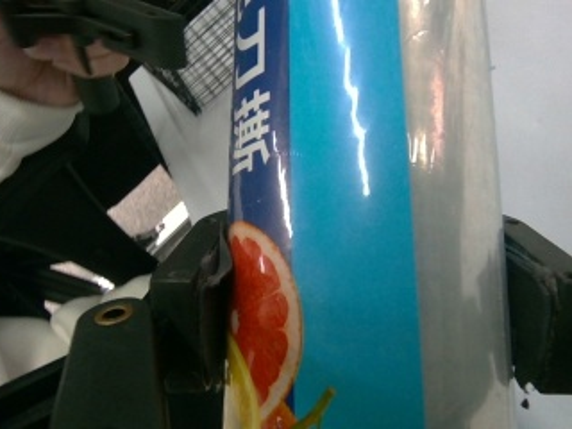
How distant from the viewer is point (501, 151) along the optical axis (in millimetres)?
192

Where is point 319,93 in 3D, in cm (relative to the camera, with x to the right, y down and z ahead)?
(0.6, -2.1, 6.9)

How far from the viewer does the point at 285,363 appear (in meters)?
0.066

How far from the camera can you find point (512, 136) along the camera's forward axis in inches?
7.55

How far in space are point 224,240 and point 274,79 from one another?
0.035 meters

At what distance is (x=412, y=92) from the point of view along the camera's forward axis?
0.065 metres

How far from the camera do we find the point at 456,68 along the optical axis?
0.067m

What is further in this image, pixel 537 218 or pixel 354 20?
pixel 537 218

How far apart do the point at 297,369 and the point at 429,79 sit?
0.179ft

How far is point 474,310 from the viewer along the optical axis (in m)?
0.065

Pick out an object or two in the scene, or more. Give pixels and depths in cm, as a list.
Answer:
- box (347, 134): 6.6 cm

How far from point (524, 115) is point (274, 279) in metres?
0.189

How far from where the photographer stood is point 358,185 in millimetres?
65

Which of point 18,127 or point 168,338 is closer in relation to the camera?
point 168,338

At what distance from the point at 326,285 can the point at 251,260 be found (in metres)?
0.016

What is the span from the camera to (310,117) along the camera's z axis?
6.9cm

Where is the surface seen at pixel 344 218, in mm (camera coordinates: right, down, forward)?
(10, 1, 65)
